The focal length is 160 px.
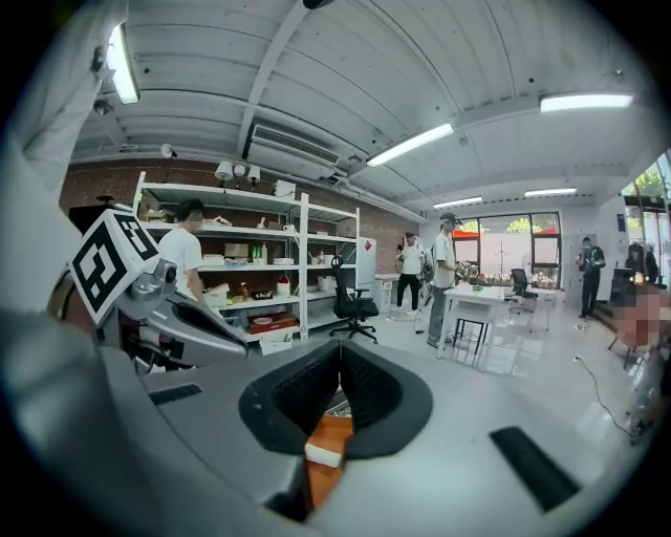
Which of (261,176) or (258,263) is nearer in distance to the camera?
(258,263)

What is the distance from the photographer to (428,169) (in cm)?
255.9

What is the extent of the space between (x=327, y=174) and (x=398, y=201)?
7.696 feet

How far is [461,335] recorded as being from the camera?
181.4cm

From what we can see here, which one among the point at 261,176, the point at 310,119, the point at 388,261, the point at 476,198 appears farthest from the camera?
the point at 388,261

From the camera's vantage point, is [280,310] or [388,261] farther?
[388,261]

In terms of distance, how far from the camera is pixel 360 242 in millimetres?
2691

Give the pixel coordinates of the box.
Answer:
[329,429]

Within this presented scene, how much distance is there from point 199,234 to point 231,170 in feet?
3.021

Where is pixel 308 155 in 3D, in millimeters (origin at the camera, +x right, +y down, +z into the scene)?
(-482, -1596, 2052)

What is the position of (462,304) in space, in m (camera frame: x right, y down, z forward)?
(1.474, 0.503, 1.605)

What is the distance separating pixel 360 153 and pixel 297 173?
1.092 m

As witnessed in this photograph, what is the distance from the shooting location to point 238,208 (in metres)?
2.000

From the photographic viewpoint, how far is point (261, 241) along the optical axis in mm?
2232

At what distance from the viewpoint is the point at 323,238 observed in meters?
2.251

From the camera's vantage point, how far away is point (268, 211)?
2.275 m

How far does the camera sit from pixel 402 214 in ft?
14.197

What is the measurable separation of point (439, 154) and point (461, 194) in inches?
69.94
